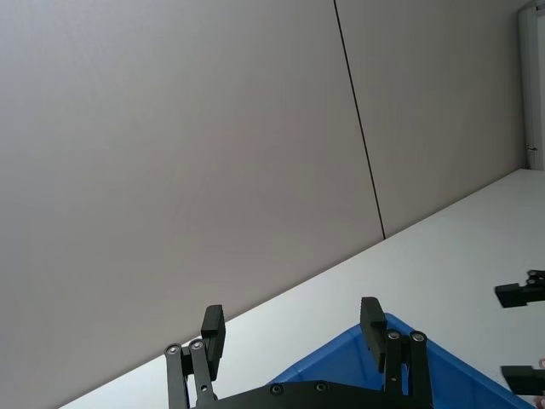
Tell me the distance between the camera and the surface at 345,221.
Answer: The scene depth at the surface at 345,221 is 0.66 m.
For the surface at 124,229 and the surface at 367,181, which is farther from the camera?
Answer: Comparing the surface at 367,181 and the surface at 124,229, the more distant object is the surface at 367,181.
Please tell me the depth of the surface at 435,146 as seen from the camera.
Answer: Looking through the camera, the surface at 435,146 is about 0.70 m away.
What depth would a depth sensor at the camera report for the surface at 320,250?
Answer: The camera is separated from the surface at 320,250 by 0.65 m.
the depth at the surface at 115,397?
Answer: From the viewpoint of this photo, the surface at 115,397 is 0.49 m away.
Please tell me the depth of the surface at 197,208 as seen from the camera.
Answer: The surface at 197,208 is at a depth of 0.54 m.
